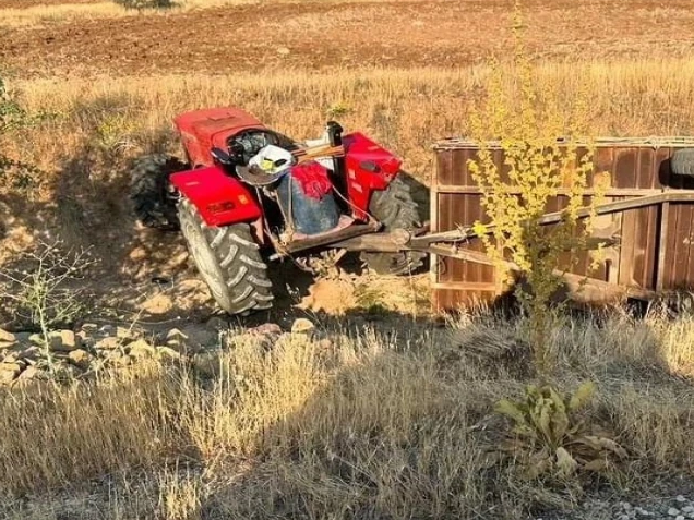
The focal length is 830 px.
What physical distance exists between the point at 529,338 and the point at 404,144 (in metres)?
7.28

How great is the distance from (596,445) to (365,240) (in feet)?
15.3

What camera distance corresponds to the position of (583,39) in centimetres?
2637

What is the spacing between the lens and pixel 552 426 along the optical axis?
3922 millimetres

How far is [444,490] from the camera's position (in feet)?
12.1

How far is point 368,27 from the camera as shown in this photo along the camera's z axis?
32.1 m

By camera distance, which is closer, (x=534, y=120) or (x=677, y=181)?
(x=534, y=120)

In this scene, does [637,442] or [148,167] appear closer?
[637,442]

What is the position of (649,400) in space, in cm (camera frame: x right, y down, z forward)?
(167, 78, 440)

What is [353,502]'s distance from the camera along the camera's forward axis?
374 centimetres

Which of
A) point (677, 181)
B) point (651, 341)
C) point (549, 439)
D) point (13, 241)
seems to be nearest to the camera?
point (549, 439)

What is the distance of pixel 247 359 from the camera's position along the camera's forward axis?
5465mm

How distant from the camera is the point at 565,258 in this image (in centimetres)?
766

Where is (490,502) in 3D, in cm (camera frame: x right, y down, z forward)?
(66, 112, 373)

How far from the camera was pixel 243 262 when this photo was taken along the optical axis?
26.0 ft

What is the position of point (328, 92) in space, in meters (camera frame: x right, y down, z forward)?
(-0.26, -2.78, 14.15)

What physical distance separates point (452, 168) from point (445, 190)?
23cm

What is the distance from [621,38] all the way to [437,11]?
1368 centimetres

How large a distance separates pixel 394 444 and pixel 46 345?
91.8 inches

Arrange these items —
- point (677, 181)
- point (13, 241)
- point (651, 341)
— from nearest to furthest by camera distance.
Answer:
point (651, 341), point (677, 181), point (13, 241)

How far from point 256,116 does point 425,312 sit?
564cm

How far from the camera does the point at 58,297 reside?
356 inches
